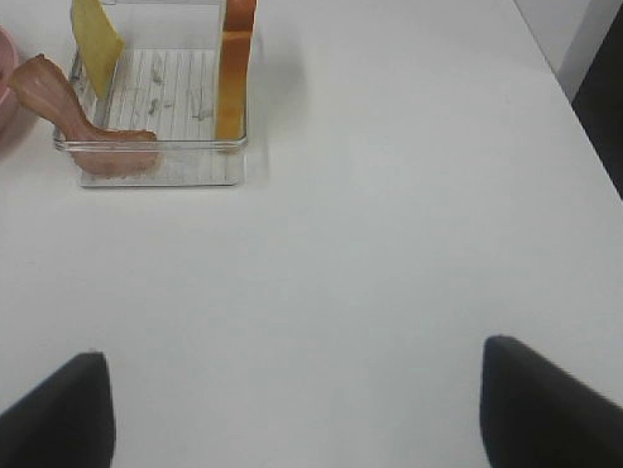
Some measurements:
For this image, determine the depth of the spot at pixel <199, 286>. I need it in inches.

16.1 inches.

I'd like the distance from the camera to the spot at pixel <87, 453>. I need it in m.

0.104 meters.

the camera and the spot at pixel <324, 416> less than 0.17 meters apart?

Nope.

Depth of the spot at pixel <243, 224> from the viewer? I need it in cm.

44.5 centimeters.

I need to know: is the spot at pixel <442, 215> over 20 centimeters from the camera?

Yep.

